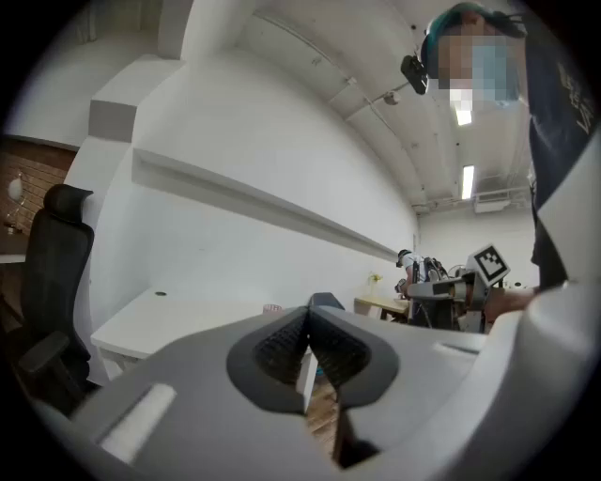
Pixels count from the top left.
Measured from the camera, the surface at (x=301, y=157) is 108.5 cm away.
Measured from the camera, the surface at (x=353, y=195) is 148.9 cm away.
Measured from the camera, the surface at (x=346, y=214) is 136.1 cm away.
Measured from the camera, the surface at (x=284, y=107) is 101.5 cm away.
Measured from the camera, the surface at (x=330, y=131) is 138.9 cm away.
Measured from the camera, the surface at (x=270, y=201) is 102.2 cm away.
